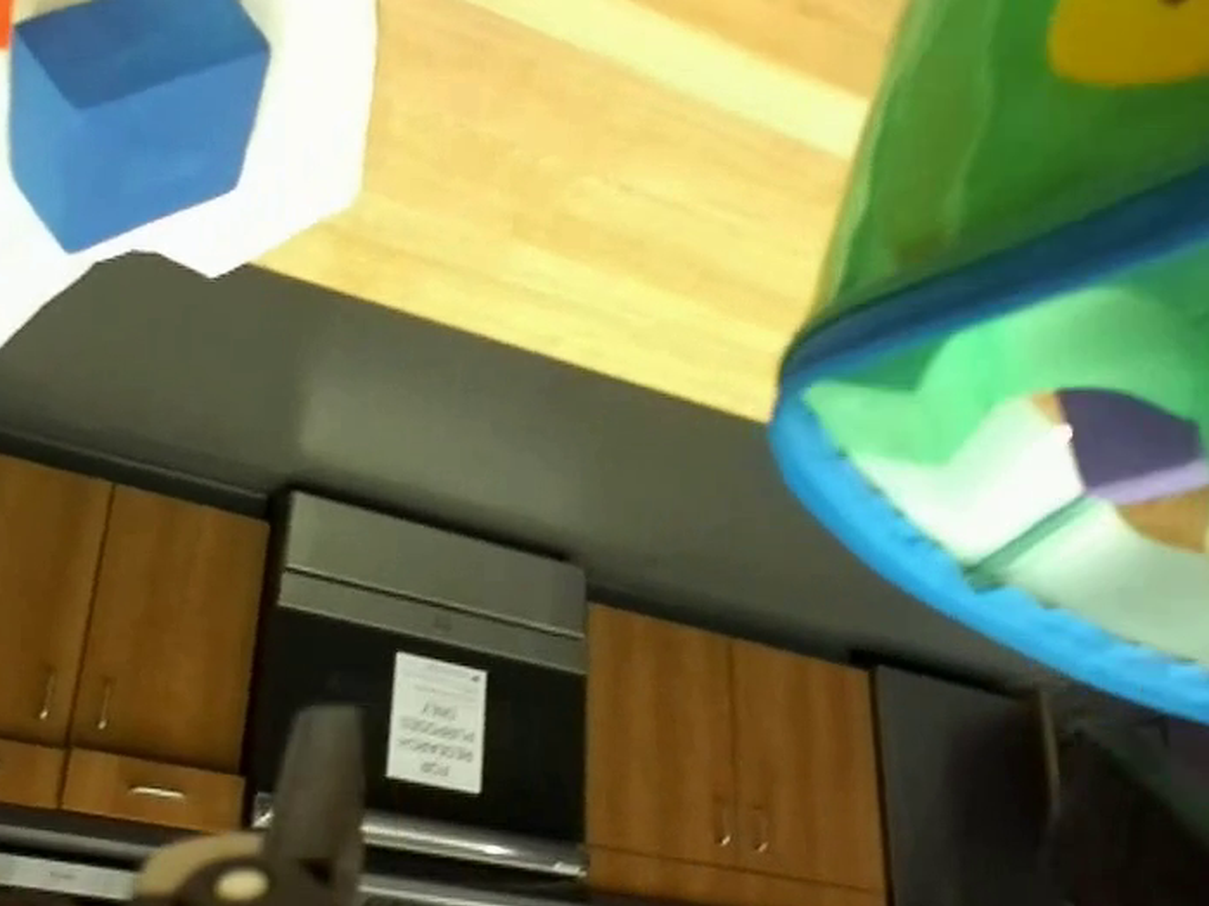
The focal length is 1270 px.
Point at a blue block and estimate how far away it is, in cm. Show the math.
Position in the image: (137, 71)
Opposite edges: (11, 126), (253, 126)
Apparent span = 253 - 11 = 242 px
Physical span ≈ 8.1 cm
Distance = focal length · physical span / apparent span = 1270 · 8.1 / 242 = 42.5 cm
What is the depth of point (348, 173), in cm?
50.0
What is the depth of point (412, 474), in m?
2.655
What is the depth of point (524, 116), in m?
0.483
